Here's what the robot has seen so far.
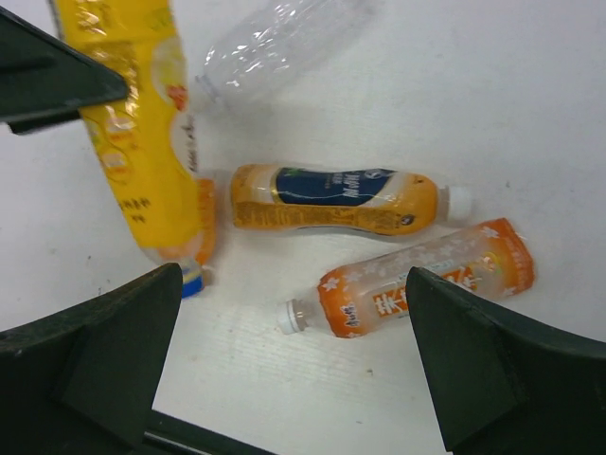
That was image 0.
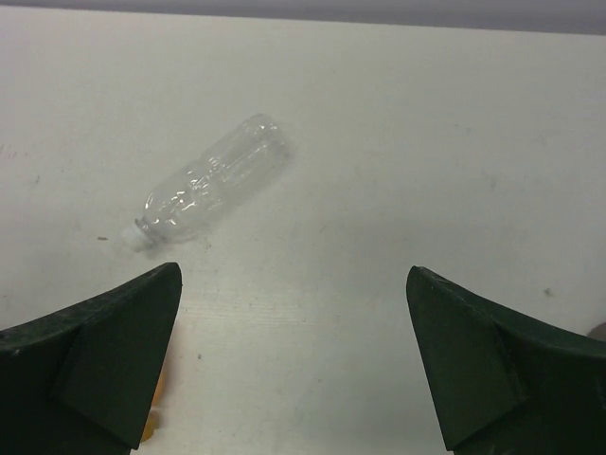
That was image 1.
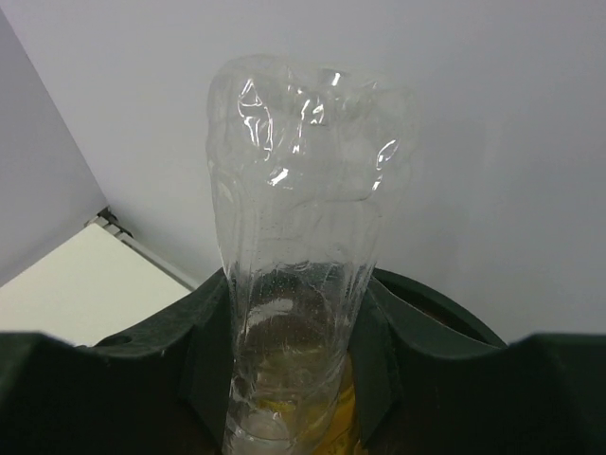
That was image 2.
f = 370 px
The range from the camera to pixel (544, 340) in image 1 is 7.4 centimeters.
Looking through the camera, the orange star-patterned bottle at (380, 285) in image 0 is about 30.9 centimeters away.
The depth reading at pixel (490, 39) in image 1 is 53.9 centimeters.
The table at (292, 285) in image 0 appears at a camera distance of 38.6 centimeters.
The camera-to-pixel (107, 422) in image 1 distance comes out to 9.3 centimeters.
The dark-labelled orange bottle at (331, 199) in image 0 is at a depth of 32.4 centimeters.
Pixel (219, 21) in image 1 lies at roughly 55.3 centimeters from the camera.
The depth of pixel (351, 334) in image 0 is 32.0 centimeters.
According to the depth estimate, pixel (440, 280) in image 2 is 29.9 centimeters from the camera.
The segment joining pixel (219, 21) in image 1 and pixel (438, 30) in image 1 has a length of 32.7 centimeters.
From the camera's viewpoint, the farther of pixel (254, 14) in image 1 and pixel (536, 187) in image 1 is pixel (254, 14) in image 1.
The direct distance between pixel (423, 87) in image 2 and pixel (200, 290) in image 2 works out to 17.2 centimeters.
